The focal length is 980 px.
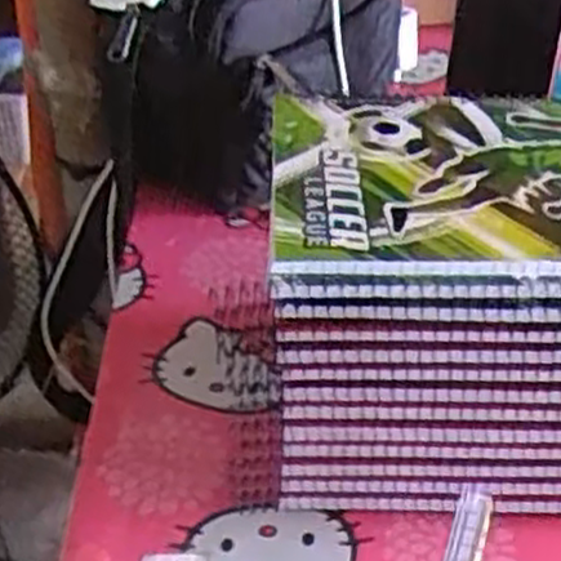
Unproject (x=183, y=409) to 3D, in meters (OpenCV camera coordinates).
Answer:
(-0.051, 0.070, 0.535)

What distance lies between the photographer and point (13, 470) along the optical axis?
1639mm

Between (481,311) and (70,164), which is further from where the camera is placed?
(70,164)

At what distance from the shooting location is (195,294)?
0.618 m

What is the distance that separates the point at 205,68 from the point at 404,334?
0.291 m

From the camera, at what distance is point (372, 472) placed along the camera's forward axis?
1.494 feet

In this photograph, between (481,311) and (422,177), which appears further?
(422,177)

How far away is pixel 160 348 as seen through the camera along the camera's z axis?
575 millimetres

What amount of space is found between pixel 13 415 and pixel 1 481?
4.32 inches

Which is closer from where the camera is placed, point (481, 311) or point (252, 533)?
point (481, 311)

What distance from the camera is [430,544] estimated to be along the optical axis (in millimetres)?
456

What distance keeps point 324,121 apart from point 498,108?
89 millimetres

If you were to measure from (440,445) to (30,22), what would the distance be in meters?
0.427

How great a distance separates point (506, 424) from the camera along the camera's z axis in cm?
43.6

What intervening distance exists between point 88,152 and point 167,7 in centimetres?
13.7

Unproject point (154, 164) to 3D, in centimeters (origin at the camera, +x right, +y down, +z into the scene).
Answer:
(-8.3, -7.7, 69.0)

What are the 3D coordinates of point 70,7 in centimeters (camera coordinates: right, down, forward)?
(-12.8, -16.7, 65.1)

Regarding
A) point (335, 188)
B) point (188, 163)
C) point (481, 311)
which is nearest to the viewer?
point (481, 311)

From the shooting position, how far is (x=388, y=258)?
1.294ft

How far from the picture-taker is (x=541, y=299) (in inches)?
15.55

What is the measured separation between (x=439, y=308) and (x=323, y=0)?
0.334 meters

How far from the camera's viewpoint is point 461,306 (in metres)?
0.396

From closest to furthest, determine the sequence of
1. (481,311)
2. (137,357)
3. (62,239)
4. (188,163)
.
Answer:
(481,311)
(137,357)
(188,163)
(62,239)
